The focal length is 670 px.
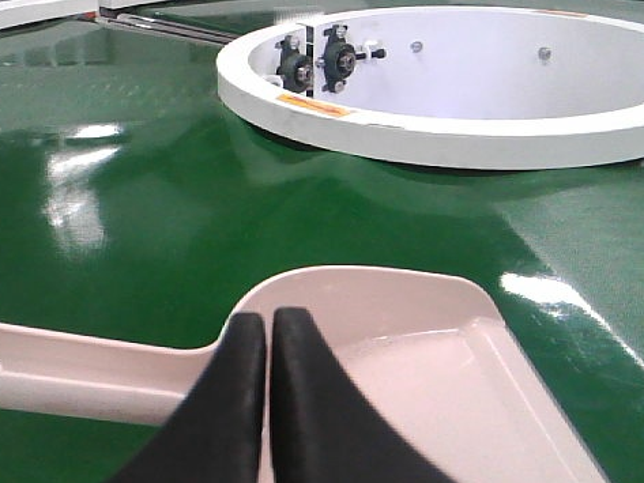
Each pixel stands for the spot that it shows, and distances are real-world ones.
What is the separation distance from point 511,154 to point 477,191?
51mm

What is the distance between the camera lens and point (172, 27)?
1.157m

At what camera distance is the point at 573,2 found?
1.394m

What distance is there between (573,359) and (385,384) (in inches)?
4.14

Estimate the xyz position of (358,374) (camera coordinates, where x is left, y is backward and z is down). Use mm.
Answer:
(-18, -356, 68)

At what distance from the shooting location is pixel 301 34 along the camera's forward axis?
0.965 metres

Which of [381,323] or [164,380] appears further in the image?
[381,323]

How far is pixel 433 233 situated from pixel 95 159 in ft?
1.045

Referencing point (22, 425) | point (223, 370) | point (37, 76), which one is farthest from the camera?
point (37, 76)

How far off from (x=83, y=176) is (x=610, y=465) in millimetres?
451

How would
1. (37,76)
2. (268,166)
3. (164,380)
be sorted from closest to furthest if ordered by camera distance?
(164,380) → (268,166) → (37,76)

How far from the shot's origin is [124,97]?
0.781m

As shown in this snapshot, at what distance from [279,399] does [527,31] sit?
107.6 centimetres

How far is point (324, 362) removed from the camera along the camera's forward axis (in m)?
0.098

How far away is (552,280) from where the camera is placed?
0.443 m

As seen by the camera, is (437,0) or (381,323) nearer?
(381,323)

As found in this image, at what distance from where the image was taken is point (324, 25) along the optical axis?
100.8 cm

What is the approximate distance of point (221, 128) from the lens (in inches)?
26.91

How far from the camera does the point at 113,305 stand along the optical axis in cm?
41.0

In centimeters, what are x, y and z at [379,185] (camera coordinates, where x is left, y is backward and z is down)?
(-4.8, -56.6, -4.7)

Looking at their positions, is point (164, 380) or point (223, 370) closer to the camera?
point (223, 370)

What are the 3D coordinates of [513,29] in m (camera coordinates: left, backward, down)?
(-0.303, -1.071, -0.337)

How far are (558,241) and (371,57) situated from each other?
664 millimetres
